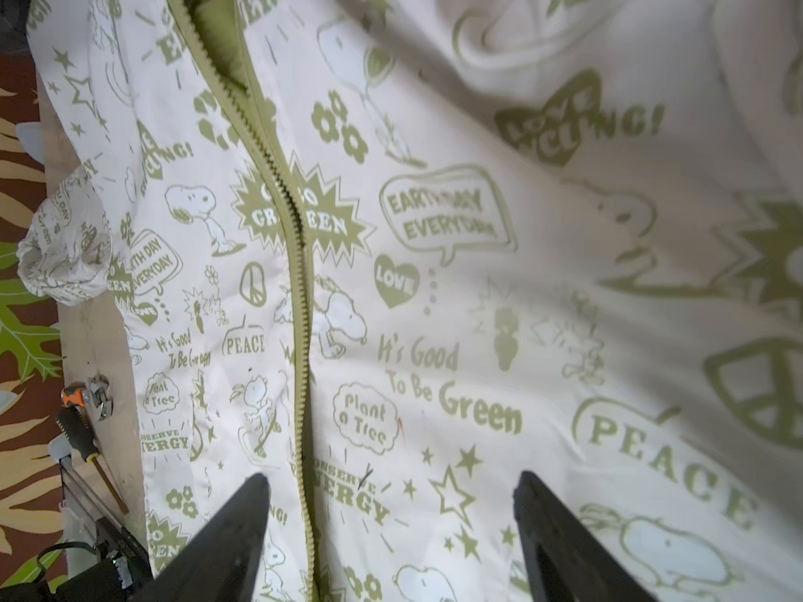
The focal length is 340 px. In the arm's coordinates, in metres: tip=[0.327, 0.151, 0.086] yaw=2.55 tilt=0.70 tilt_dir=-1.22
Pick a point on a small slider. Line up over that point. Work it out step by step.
Small slider: pixel (298, 208)
Where the gripper would land: (479, 410)
Error right in the image ≈ -0.113 m
Error up in the image ≈ 0.094 m
Image right, in the arm's axes = (cos(yaw), sin(yaw)) = (cos(2.55), sin(2.55)) = (-0.830, 0.558)
Image up, in the arm's axes = (-sin(yaw), cos(yaw)) = (-0.558, -0.830)
Move = error right · image right + error up · image up = -0.113 · (-0.830, 0.558) + 0.094 · (-0.558, -0.830) = (0.041, -0.141) m
New position = tip + move = (0.327, 0.151) + (0.041, -0.141) = (0.368, 0.010) m
Distance to move = √(0.041² + (-0.141)²) = 0.147 m
Already lined up (within 0.02 m)? 0.147 ≥ 0.02, so no
